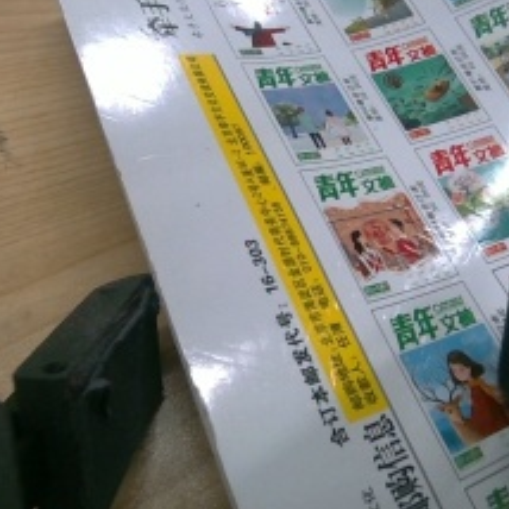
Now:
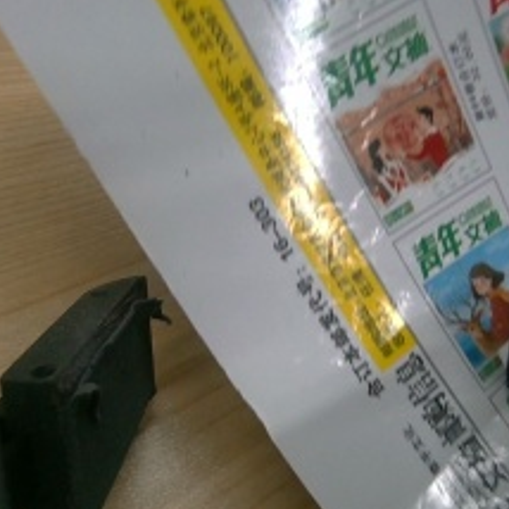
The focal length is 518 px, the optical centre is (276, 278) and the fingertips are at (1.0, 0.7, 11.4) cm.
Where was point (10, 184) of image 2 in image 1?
[77, 139]
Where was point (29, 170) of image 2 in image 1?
[93, 126]
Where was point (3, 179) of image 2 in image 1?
[70, 135]
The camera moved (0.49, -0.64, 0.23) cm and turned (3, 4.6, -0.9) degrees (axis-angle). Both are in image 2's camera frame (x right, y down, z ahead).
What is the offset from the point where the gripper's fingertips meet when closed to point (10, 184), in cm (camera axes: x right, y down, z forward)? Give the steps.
Match in image 1: (77, 139)
Lens distortion: small
With the camera's turn undone = (77, 139) rotated by (-3, -4.6, 0.9) degrees = (33, 160)
Parallax in y = 160 − 184 = -24 px
Pixels from centre = 160 − 278 = -118 px
Depth = (focal length × move down − pixels from centre × move ahead) / parallax = (518 × (-0.64) − (-118) × 0.23) / (-24) = (-331.52 − (-27.14)) / (-24) = -304.38 / (-24) = 12.7 cm
Right of the camera = (x − centre x) × depth / focal length = (10 − 276) × 12.7 / 518 = -6.5 cm
Down from the camera = (y − centre y) × depth / focal length = (184 − 278) × 12.7 / 518 = -2.3 cm
From the fingertips = (right, down, depth) − fingertips = (-6.5, -2.3, 12.7) − (1.0, 0.7, 11.4) = (-7.5, -3.0, 1.3) cm
Would the fingertips close on that exact spot? no
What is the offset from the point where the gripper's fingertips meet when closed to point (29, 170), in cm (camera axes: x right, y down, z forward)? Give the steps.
Match in image 1: (93, 126)
Lens distortion: small
With the camera's turn undone = (93, 126) rotated by (-3, -4.6, 0.9) degrees = (50, 147)
Parallax in y = 147 − 170 = -23 px
Pixels from centre = 147 − 278 = -131 px
Depth = (focal length × move down − pixels from centre × move ahead) / parallax = (518 × (-0.64) − (-131) × 0.23) / (-23) = (-331.52 − (-30.13)) / (-23) = -301.39 / (-23) = 13.1 cm
Right of the camera = (x − centre x) × depth / focal length = (29 − 276) × 13.1 / 518 = -6.2 cm
Down from the camera = (y − centre y) × depth / focal length = (170 − 278) × 13.1 / 518 = -2.7 cm
From the fingertips = (right, down, depth) − fingertips = (-6.2, -2.7, 13.1) − (1.0, 0.7, 11.4) = (-7.2, -3.4, 1.7) cm
Would the fingertips close on that exact spot? no
